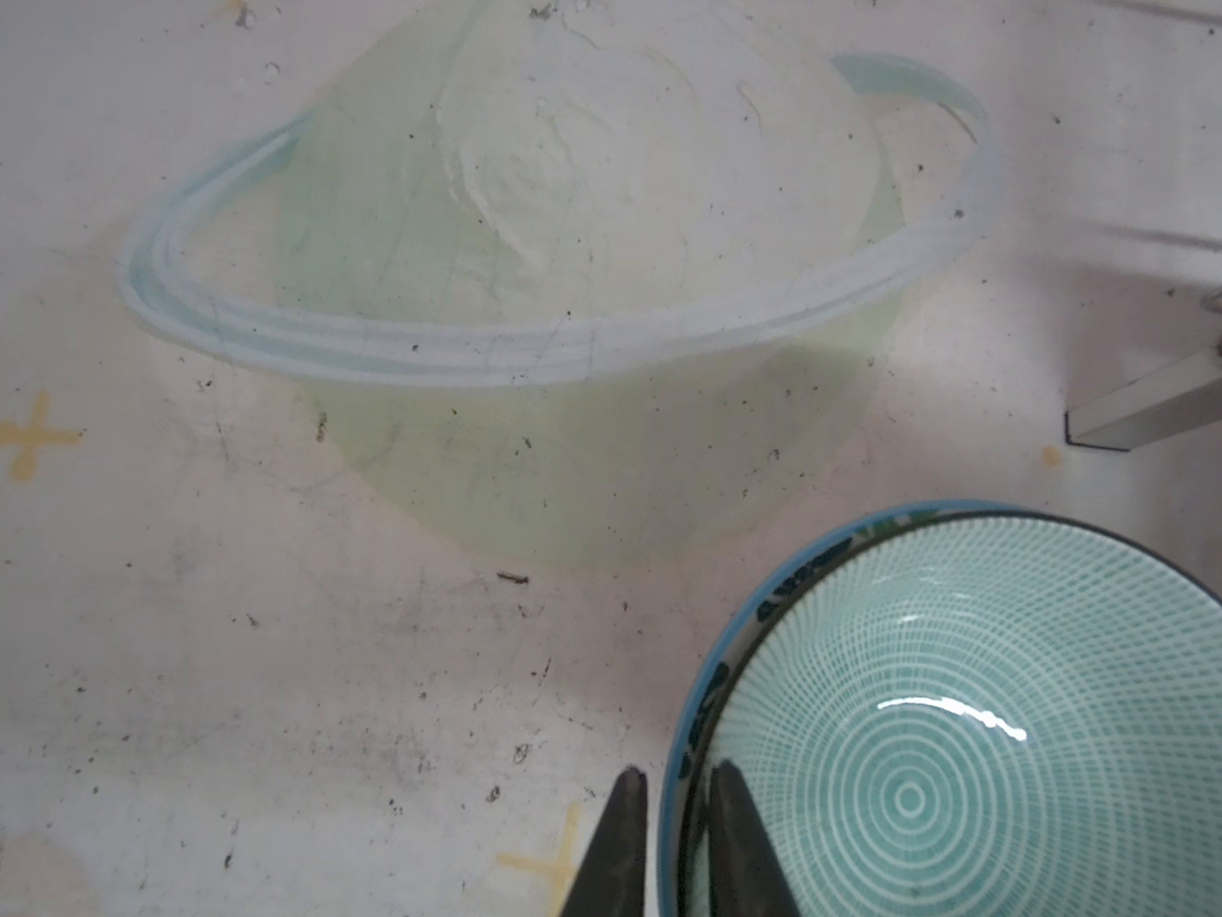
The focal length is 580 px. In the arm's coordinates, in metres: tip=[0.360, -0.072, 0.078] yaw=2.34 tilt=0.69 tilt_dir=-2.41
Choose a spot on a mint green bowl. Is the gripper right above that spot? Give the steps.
Mint green bowl: at (1028, 749)
Where the gripper would land: (676, 811)
Offset right in the picture ~ 0.075 m
Offset up in the picture ~ 0.003 m
Picture right, in the arm's axes = (cos(yaw), sin(yaw)) = (cos(2.34), sin(2.34)) = (-0.696, 0.718)
Picture up, in the arm's axes = (-sin(yaw), cos(yaw)) = (-0.718, -0.696)
Move = offset right * picture right + offset up * picture up = 0.075 * (-0.696, 0.718) + 0.003 * (-0.718, -0.696) = (-0.054, 0.052) m
New position = tip + move = (0.360, -0.072) + (-0.054, 0.052) = (0.306, -0.020) m
Distance to move = sqrt((-0.054)**2 + 0.052**2) = 0.075 m
Lined up (within 0.02 m)? 0.075 >= 0.02, so no
